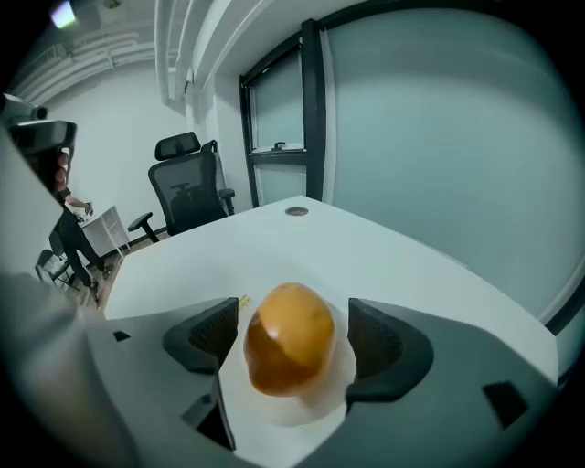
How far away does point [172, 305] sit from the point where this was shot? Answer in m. approximately 0.156 m
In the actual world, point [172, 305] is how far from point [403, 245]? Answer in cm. approximately 46.2 cm
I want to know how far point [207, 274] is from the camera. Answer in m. approximately 0.213 m
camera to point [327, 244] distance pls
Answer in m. approximately 0.280 m
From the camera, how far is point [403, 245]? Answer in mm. approximately 268 mm
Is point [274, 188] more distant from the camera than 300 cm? no
